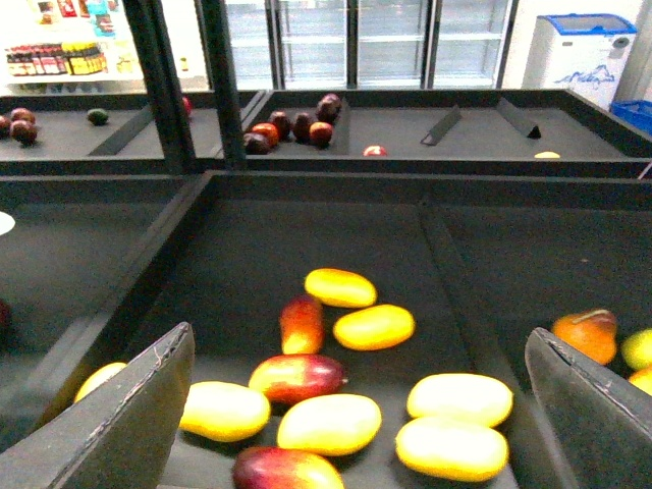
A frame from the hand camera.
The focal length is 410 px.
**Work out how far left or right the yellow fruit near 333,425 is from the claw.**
1 mm left

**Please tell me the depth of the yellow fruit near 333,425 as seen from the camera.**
432 mm

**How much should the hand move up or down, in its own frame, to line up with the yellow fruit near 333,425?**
309 mm down

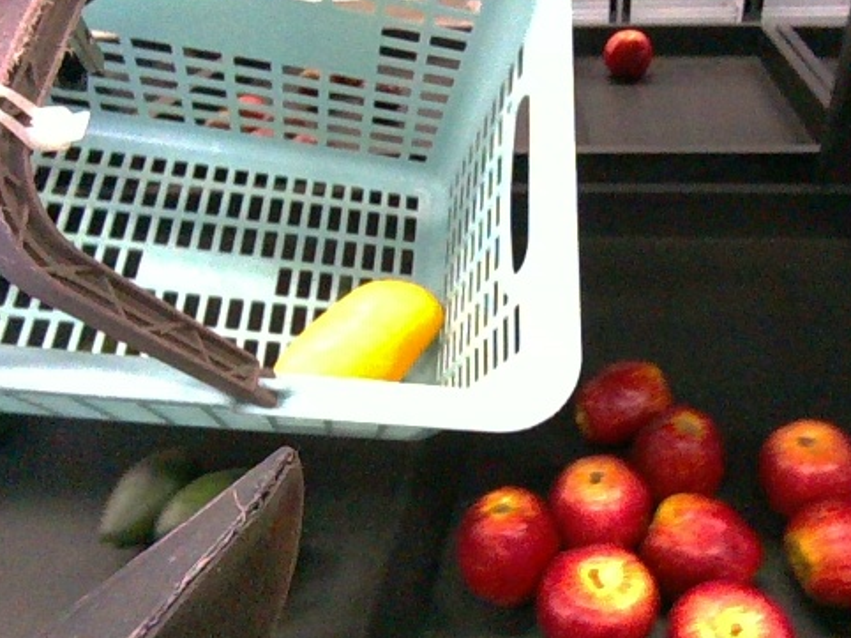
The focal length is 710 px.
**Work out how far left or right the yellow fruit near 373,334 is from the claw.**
104 mm left

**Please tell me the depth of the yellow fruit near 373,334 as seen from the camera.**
421 mm

